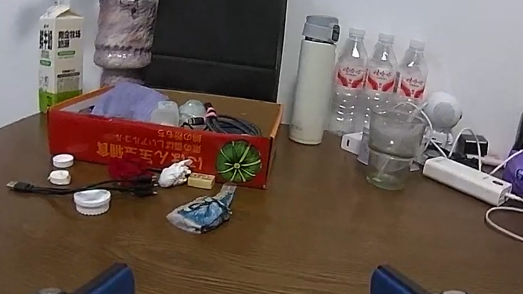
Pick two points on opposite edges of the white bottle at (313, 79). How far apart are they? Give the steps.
True span ≈ 6.4 cm
Endpoints: (296, 77), (331, 82)
Apparent span = √((331 - 296)² + (82 - 77)²) = 35 px
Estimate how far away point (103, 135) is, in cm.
54.6
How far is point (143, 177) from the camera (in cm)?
49.0
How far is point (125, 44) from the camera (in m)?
0.790
